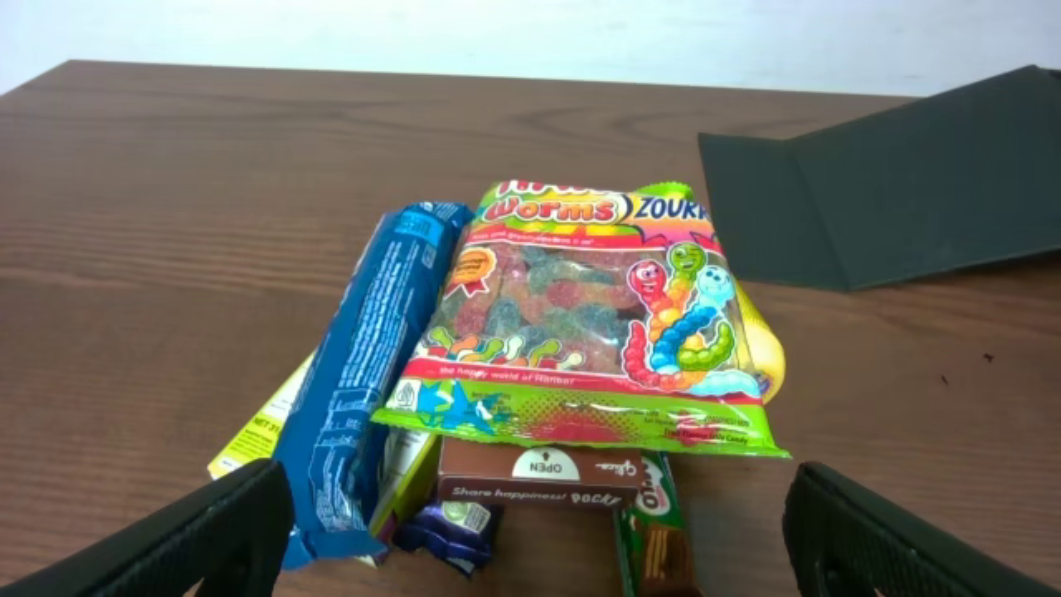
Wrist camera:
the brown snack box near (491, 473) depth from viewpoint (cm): 19.1
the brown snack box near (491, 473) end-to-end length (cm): 7.3
